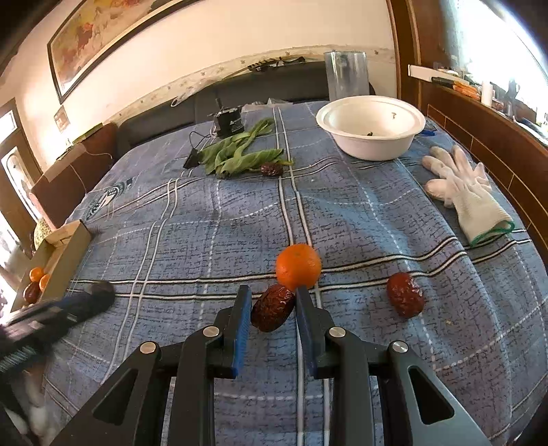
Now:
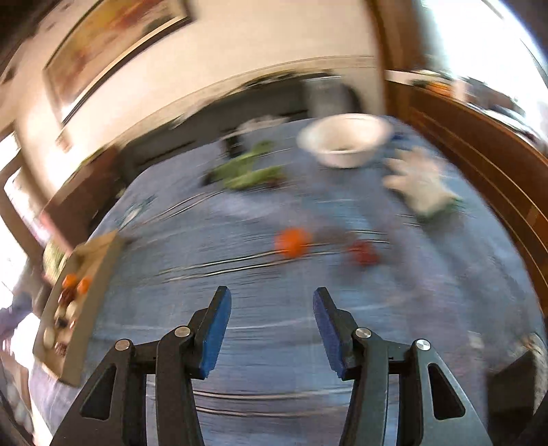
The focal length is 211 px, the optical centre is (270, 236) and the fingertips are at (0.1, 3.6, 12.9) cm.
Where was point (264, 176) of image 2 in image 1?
[262, 160]
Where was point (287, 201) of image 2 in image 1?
[289, 197]
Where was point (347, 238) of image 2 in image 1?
[373, 264]
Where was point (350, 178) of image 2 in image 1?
[375, 174]
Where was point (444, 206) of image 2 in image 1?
[499, 230]
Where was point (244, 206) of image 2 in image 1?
[231, 199]
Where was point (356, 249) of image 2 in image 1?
[393, 286]
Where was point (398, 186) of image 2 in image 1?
[445, 194]
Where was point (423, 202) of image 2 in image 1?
[476, 221]
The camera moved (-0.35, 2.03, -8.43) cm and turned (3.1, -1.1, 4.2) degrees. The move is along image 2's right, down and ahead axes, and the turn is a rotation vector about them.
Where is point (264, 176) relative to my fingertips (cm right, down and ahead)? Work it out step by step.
In image 1: (262, 160)
Lens distortion: small
Corrected for the turn = (262, 160) rotated by (-3.1, 1.1, -4.2) degrees = (261, 173)
Shift in x = 261 - 264 = -3 px, too small to triangulate
Estimated depth ≈ 35.2 cm
Right of the camera ≈ -1.0 cm
Down from the camera ≈ -10.3 cm
Offset = (right, down, depth) - fingertips = (-1.0, -10.3, 35.2) - (0.1, 3.6, 12.9) = (-1.1, -13.9, 22.3) cm
Between the fingers? no
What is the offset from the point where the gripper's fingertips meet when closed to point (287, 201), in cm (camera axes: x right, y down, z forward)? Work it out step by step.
In image 1: (289, 197)
Lens distortion: small
Corrected for the turn = (289, 197) rotated by (-3.1, 1.1, -4.2) degrees = (290, 207)
Shift in y = 207 - 201 = 6 px, too small to triangulate
Estimated depth ≈ 28.2 cm
Right of the camera = (x - centre x) · depth / focal length = (287 - 270) · 28.2 / 211 = 2.3 cm
Down from the camera = (y - centre y) · depth / focal length = (201 - 236) · 28.2 / 211 = -4.7 cm
Offset = (right, down, depth) - fingertips = (2.3, -4.7, 28.2) - (0.1, 3.6, 12.9) = (2.2, -8.3, 15.3) cm
Between the fingers? no
